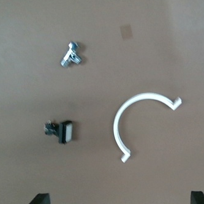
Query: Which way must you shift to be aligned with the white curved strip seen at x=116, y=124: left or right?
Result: left
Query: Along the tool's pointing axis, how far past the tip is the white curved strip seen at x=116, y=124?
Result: 38.8 cm
